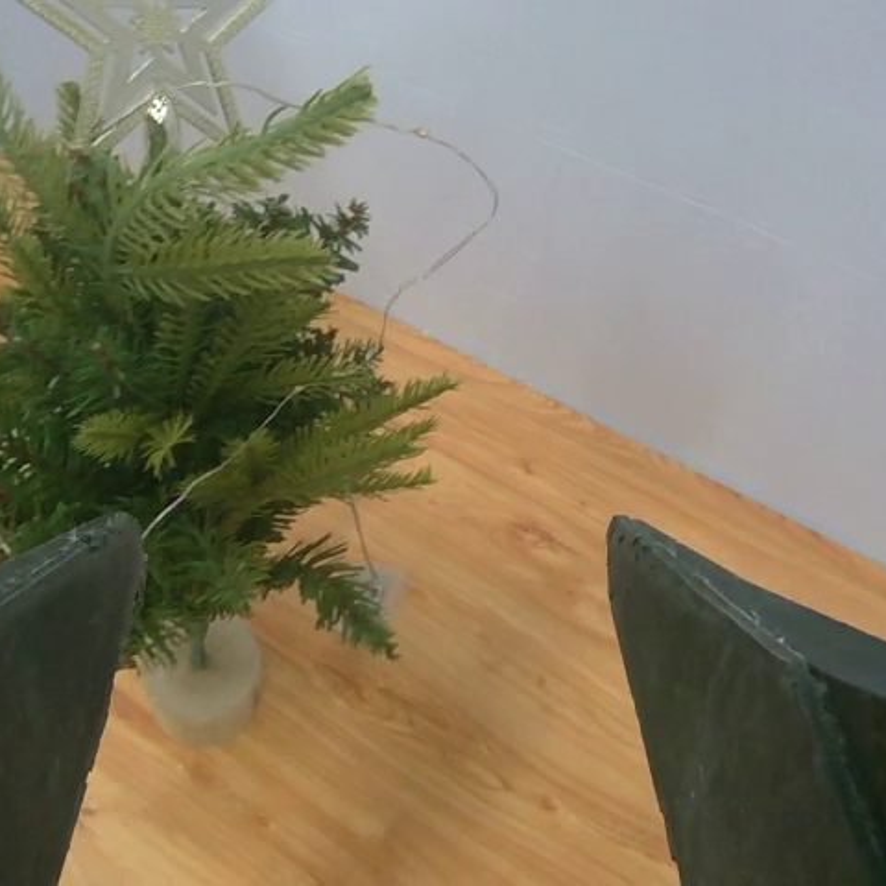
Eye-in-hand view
What's the remaining forward stroke to the tree, in cm?
Answer: 10.1 cm.
Relative to the gripper, how far over to the left or right is the tree, in cm?
Answer: Left: 7.6 cm.
